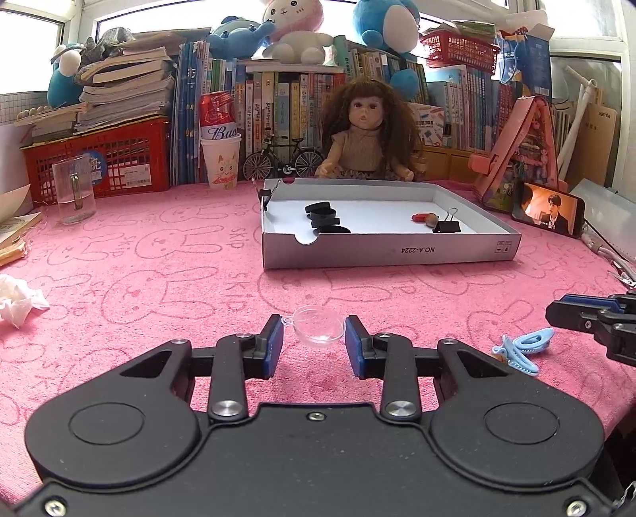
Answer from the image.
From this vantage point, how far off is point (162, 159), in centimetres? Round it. Roughly 50 cm.
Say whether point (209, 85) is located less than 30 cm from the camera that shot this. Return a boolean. false
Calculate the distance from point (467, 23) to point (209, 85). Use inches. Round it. approx 23 in
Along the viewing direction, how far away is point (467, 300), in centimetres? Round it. The camera is 24 cm from point (467, 300).
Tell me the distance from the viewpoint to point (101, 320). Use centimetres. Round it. It's 18 cm away.
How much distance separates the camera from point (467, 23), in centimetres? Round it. Somewhere near 45 cm.
